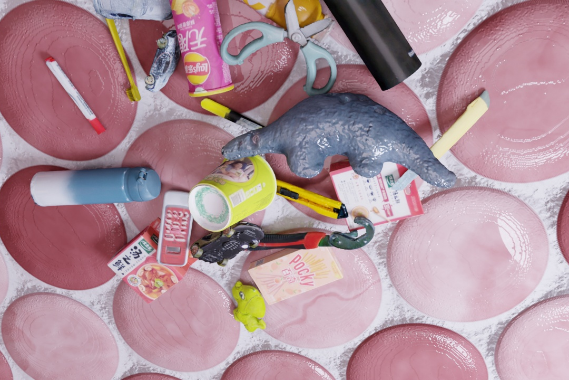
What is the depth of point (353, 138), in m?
0.684
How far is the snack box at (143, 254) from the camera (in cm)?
91.0
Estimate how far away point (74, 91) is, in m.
0.810
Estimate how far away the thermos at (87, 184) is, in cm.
85.4
